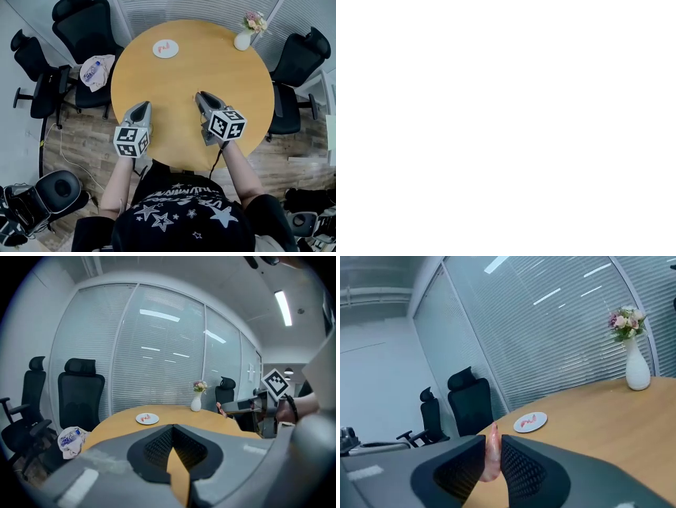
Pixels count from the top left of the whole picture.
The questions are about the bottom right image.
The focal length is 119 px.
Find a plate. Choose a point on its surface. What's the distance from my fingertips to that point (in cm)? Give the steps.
Where the fingertips would meet: pixel (485, 433), depth ≈ 10.7 cm
Plate: pixel (529, 423), depth ≈ 48.9 cm
Forward = object depth - fingertip depth = 48.9 - 10.7 = 38.2 cm
Right of the fingertips ≈ 16.6 cm
Down from the fingertips ≈ 15.1 cm
Total distance = √(forward² + right² + down²) = √(38.2² + 16.6² + 15.1²) = 44.3 cm
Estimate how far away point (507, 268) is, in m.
0.663
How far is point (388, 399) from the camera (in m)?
1.354
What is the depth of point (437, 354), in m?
1.452
